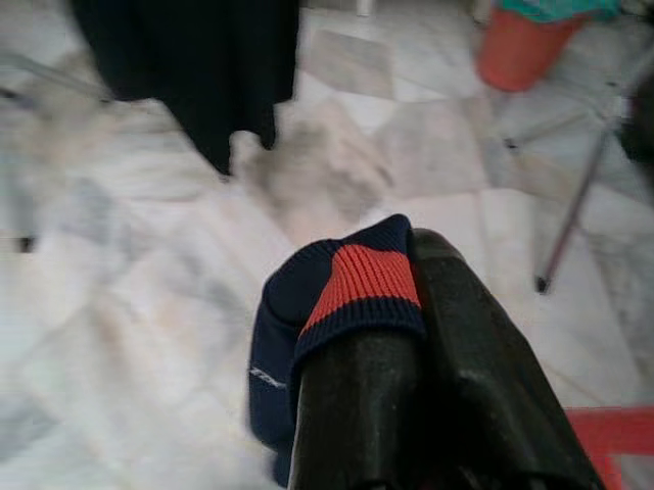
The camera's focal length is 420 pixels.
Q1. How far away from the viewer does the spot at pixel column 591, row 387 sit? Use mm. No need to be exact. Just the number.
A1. 800

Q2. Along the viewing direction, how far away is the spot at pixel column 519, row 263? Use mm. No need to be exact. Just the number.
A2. 904

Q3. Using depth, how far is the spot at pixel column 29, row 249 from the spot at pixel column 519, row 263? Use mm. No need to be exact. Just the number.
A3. 1032

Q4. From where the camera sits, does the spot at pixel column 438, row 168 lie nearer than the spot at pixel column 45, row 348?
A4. No.

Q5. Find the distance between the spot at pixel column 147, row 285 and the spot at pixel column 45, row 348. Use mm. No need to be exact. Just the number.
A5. 208

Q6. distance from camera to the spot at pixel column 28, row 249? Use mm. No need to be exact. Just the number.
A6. 846

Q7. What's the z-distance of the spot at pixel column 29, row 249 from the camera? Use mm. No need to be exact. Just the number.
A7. 846

